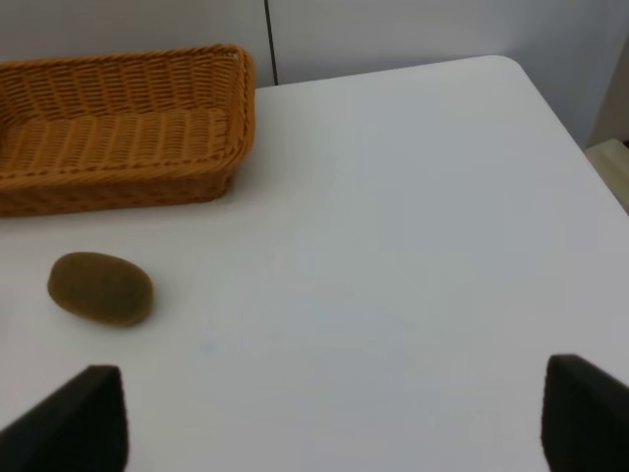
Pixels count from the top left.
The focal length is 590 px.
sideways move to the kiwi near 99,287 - 16 centimeters left
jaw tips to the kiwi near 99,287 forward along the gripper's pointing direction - 29 centimeters
